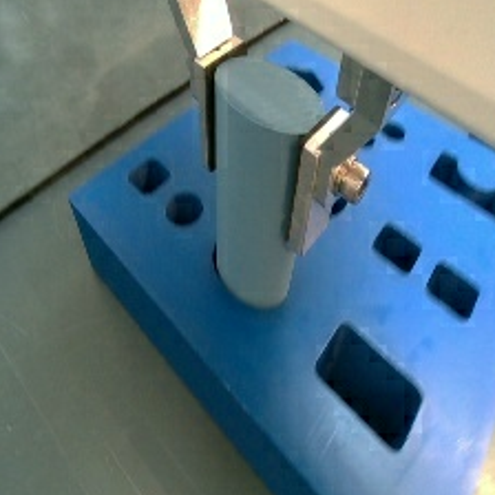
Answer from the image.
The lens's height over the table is 19.3 cm.
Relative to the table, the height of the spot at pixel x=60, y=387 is 0.0 cm.
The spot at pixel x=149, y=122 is 0.0 cm above the table.
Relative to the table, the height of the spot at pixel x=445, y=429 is 4.9 cm.
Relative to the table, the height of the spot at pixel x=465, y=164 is 4.8 cm.
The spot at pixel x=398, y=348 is 4.9 cm above the table.
